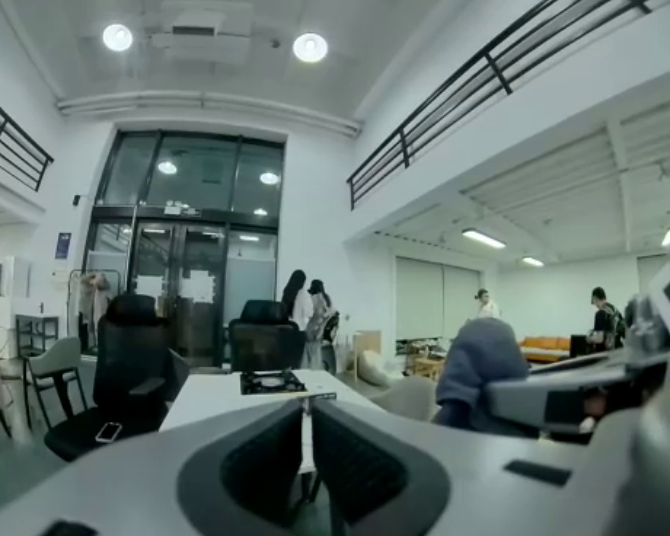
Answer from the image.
less depth (the stove at (273,382) vs the point at (380,274))	the stove at (273,382)
the point at (185,249) z distance from camera	3.21 metres
the point at (308,213) distance from lens	3.96 metres
estimated depth of the point at (357,302)	4.03 metres
estimated 3D distance, the stove at (273,382) to the point at (370,335)	3.53 metres
